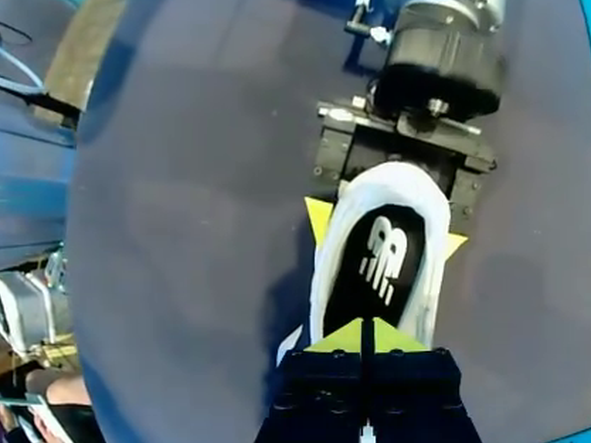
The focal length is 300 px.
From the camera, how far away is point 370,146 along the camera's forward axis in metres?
0.239

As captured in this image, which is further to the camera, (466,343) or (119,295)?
(119,295)

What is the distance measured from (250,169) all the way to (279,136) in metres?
0.039

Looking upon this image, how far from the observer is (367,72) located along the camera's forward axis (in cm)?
24.3

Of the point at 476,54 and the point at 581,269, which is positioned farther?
the point at 581,269

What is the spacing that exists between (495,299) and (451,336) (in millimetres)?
55

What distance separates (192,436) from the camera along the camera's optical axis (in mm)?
291

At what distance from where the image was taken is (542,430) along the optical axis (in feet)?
0.691

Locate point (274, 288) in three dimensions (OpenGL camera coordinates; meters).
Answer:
(-0.020, -0.059, -0.262)

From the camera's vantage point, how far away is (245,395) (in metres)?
0.273

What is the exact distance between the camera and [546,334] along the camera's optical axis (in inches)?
8.41

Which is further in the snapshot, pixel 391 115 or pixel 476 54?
pixel 391 115

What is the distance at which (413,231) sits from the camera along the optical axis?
193 mm

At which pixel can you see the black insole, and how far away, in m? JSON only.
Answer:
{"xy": [386, 265], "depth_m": 0.203}

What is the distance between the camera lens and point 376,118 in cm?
18.9

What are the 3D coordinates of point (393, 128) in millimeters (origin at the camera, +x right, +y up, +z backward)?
(64, 64, -187)

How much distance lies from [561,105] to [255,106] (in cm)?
32.1

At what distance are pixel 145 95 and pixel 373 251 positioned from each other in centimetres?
29.2
